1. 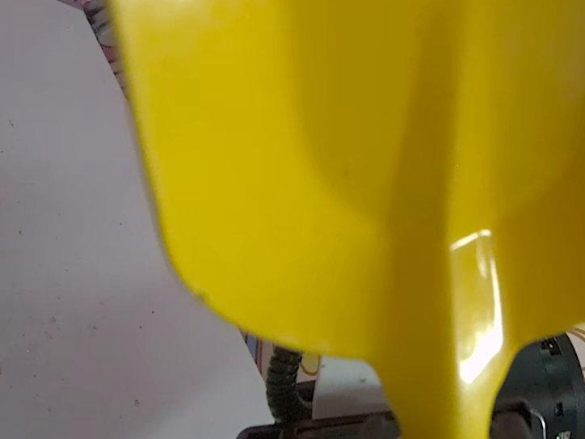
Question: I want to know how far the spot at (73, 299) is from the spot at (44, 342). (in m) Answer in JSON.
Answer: {"value_m": 0.049}

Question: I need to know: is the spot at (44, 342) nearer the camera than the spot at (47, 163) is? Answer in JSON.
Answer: {"value": true}

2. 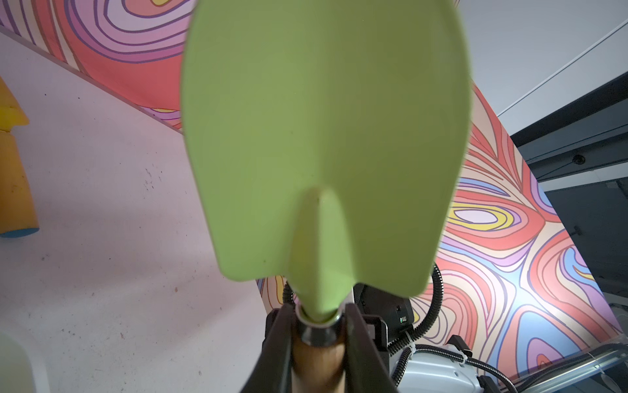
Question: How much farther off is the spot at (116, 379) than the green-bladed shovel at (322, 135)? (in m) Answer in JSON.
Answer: {"value_m": 0.202}

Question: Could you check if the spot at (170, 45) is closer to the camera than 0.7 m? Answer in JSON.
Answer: {"value": true}

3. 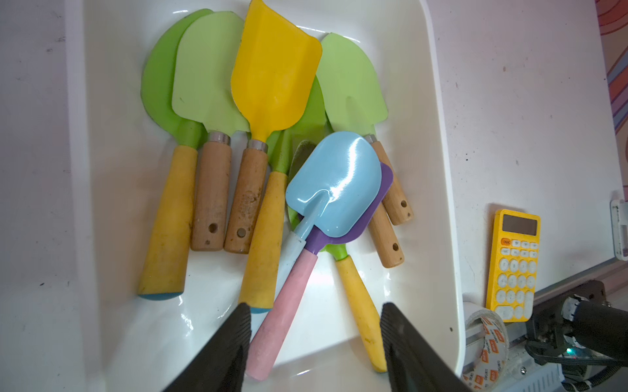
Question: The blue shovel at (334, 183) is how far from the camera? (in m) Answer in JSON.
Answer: {"value_m": 0.186}

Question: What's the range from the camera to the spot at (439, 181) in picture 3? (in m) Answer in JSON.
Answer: {"value_m": 0.190}

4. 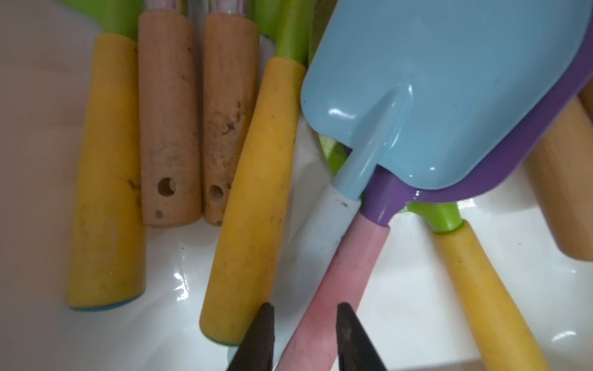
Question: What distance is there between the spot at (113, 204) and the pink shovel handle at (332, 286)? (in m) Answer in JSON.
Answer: {"value_m": 0.091}

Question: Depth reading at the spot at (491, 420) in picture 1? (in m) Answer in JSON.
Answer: {"value_m": 0.086}

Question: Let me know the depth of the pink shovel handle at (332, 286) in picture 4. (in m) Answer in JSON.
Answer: {"value_m": 0.107}

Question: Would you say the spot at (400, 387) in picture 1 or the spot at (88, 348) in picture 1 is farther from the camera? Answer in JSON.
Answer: {"value": "spot at (88, 348) in picture 1"}

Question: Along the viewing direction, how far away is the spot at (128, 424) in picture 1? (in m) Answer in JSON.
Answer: {"value_m": 0.524}

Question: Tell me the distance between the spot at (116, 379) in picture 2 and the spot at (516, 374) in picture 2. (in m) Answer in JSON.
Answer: {"value_m": 0.931}

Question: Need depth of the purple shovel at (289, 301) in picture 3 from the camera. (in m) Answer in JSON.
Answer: {"value_m": 0.183}

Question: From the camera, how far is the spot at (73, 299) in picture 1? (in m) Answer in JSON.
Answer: {"value_m": 0.536}

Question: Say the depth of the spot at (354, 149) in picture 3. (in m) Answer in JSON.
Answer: {"value_m": 0.186}

